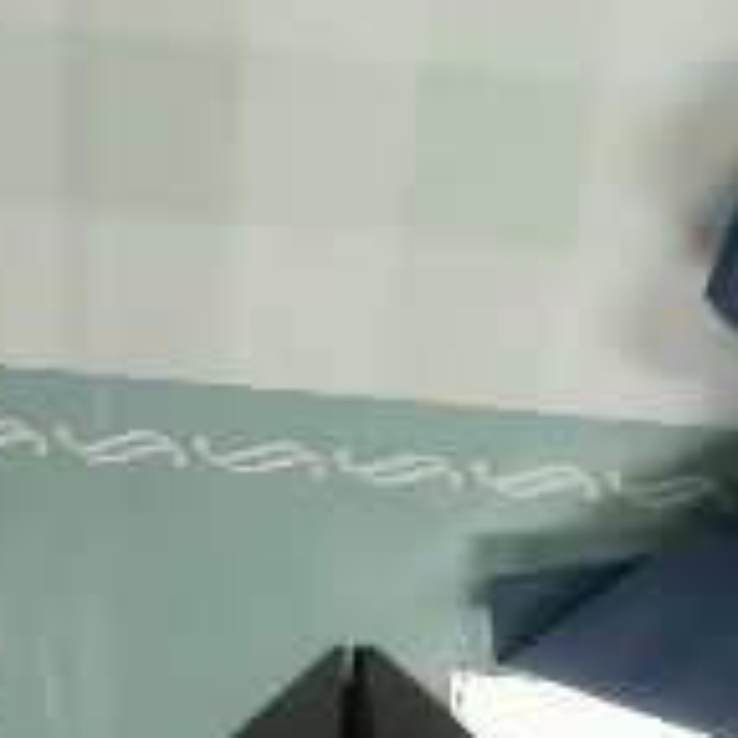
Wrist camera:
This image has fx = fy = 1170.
<question>The spot at <720, 504> vs the spot at <294, 720>, which is nearer the lens?</question>
<answer>spot at <294, 720></answer>
<question>What's the distance between the spot at <386, 258> and the spot at <694, 197> in metres? Just the number.</question>
<answer>0.078</answer>
<question>Depth of the spot at <12, 243> from the viewer in metres? Just the number.</question>
<answer>0.289</answer>
<question>How far away does the spot at <140, 166> sit from the point where this was shot in metres? Just the number.</question>
<answer>0.285</answer>
<question>Distance from the spot at <720, 504> to the spot at <140, 166> in metres? Just the number.</question>
<answer>0.180</answer>
<question>So how far away from us is the spot at <694, 197> in this picture in metres? Just the number.</question>
<answer>0.297</answer>
